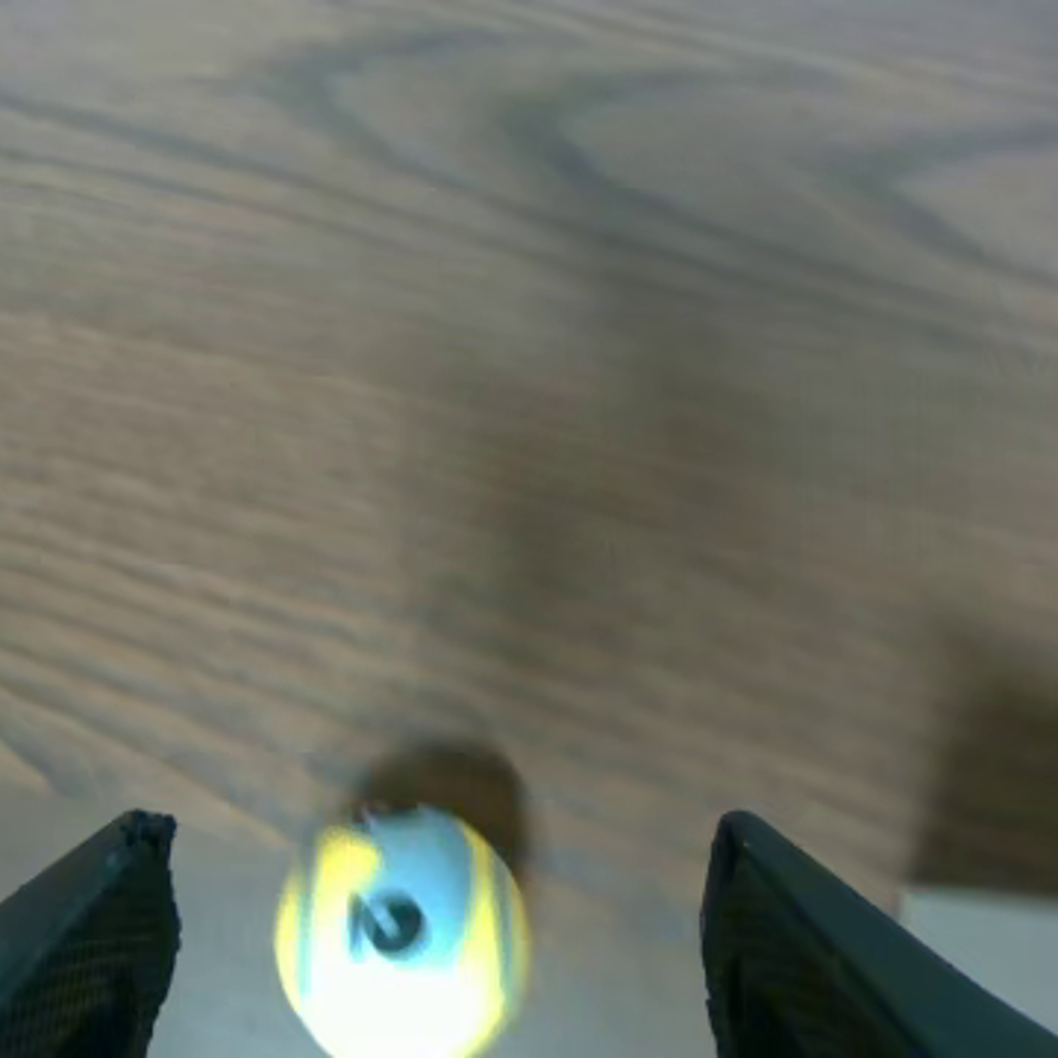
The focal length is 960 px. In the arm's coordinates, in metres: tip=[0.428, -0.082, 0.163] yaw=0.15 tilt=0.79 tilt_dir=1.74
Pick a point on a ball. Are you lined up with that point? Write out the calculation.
Ball: pixel (401, 927)
Going straight down, the gripper lands at: (427, 863)
Offset right in the picture ≈ -0.005 m
Offset up in the picture ≈ -0.012 m
Picture right, in the arm's axes = (cos(yaw), sin(yaw)) = (cos(0.15), sin(0.15)) = (0.989, 0.149)
Picture up, in the arm's axes = (-sin(yaw), cos(yaw)) = (-0.149, 0.989)
Move = offset right × picture right + offset up × picture up = -0.005 × (0.989, 0.149) + (-0.012) × (-0.149, 0.989) = (-0.003, -0.013) m
New position = tip + move = (0.428, -0.082) + (-0.003, -0.013) = (0.425, -0.095) m
Distance to move = √((-0.003)² + (-0.013)²) = 0.013 m
Lined up (within 0.02 m)? 0.013 < 0.02, so yes
